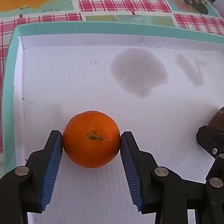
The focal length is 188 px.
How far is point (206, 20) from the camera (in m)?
0.231
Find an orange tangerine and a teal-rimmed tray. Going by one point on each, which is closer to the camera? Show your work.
Orange tangerine: at (90, 147), depth ~ 11.1 cm
Teal-rimmed tray: at (116, 28), depth ~ 16.0 cm
Compare the depths: 11.1 < 16.0
Closer to the camera: orange tangerine
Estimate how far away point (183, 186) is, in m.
0.064
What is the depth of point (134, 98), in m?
0.164
